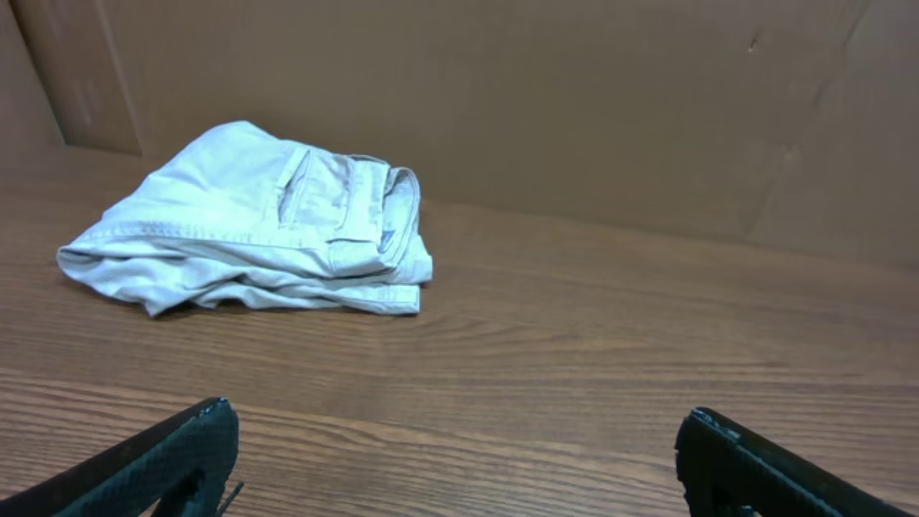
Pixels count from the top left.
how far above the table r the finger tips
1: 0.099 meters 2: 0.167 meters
2

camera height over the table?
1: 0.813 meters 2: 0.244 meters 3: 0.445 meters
2

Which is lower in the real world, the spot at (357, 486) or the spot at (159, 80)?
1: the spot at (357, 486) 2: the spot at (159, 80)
1

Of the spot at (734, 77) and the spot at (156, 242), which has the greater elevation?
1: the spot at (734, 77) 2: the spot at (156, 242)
1

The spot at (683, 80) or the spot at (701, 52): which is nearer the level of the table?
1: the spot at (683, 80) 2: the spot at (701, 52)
1

